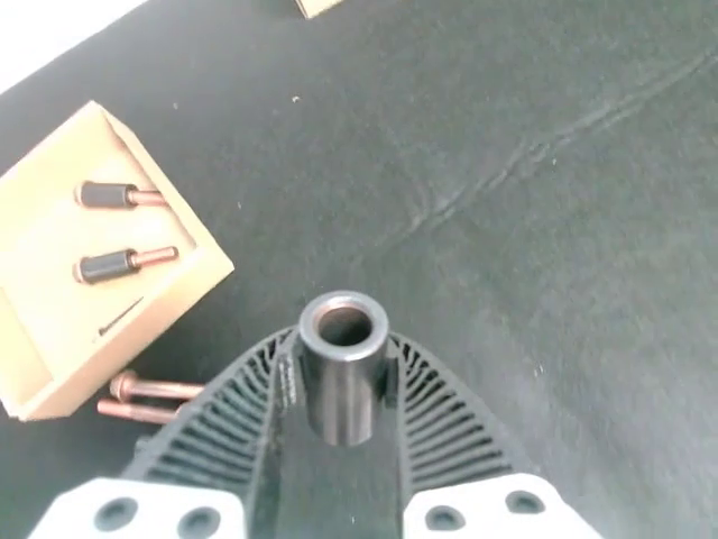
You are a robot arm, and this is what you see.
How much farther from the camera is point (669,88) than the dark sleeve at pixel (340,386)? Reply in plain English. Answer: My estimate is 7.6 inches.
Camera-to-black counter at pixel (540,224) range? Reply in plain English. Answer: The black counter at pixel (540,224) sits about 12.2 inches away.
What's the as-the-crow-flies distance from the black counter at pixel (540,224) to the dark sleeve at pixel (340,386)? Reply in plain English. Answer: Estimated: 9.0 inches.
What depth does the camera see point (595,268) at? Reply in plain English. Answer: It's roughly 11.6 inches from the lens.
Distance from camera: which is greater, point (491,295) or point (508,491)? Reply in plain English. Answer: Point (491,295) is farther.
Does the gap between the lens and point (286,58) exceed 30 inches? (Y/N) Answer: N
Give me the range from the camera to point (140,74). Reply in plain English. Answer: It's 16.2 inches away.
